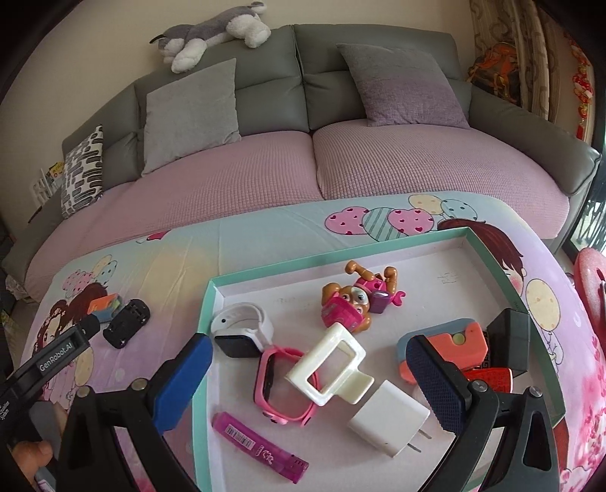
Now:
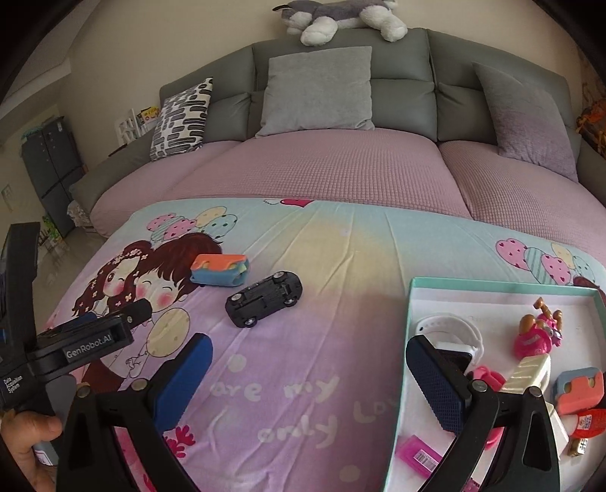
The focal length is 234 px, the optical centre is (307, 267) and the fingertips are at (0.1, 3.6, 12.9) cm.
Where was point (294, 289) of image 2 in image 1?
[142, 311]
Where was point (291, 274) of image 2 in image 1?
[136, 300]
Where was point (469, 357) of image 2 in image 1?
[250, 339]
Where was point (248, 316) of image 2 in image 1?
[120, 339]
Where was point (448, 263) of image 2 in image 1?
[264, 254]
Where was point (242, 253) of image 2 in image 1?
[116, 292]
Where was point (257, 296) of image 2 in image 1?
[119, 322]
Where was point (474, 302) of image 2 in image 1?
[282, 285]
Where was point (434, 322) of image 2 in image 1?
[233, 313]
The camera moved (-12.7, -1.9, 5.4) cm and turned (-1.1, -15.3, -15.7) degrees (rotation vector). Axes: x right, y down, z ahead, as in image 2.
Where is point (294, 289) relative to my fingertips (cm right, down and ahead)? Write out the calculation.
Match in image 1: (142, 311)
Lens distortion: too large to triangulate
Depth ≈ 22.0 cm
Right of the camera = (x - centre x) * depth / focal length = (294 - 307) * 22.0 / 234 = -1.2 cm
Down from the camera = (y - centre y) * depth / focal length = (289 - 267) * 22.0 / 234 = 2.1 cm
Offset = (right, down, depth) - fingertips = (-1.2, 2.1, 22.0) - (0.1, 3.6, 12.9) = (-1.3, -1.5, 9.1) cm
If I closed now, would that point be between the fingertips? no
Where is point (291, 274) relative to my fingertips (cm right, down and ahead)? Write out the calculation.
Match in image 1: (136, 300)
Lens distortion: too large to triangulate
Depth ≈ 21.5 cm
Right of the camera = (x - centre x) * depth / focal length = (291 - 307) * 21.5 / 234 = -1.5 cm
Down from the camera = (y - centre y) * depth / focal length = (274 - 267) * 21.5 / 234 = 0.6 cm
Offset = (right, down, depth) - fingertips = (-1.5, 0.6, 21.5) - (0.1, 3.6, 12.9) = (-1.6, -3.0, 8.6) cm
If I closed now, would that point be between the fingertips? no
